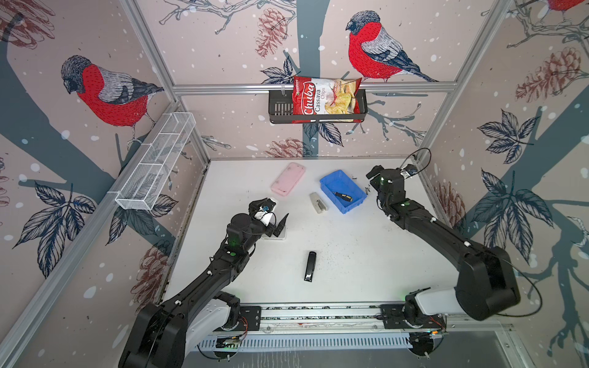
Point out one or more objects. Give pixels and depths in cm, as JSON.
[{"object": "black yellow handled screwdriver", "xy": [347, 197], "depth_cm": 103.6}, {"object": "red cassava chips bag", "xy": [312, 95], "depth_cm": 89.1}, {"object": "white wire mesh shelf", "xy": [144, 184], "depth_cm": 72.5}, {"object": "pink phone case", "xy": [287, 178], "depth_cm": 113.1}, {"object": "grey small stapler", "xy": [319, 206], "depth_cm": 100.2}, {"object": "black stapler", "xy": [309, 275], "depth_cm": 81.0}]
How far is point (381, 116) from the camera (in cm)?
108.9
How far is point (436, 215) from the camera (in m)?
1.02
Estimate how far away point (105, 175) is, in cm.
66.4
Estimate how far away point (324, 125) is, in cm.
112.7
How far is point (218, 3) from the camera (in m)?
0.75
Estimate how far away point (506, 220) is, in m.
0.74
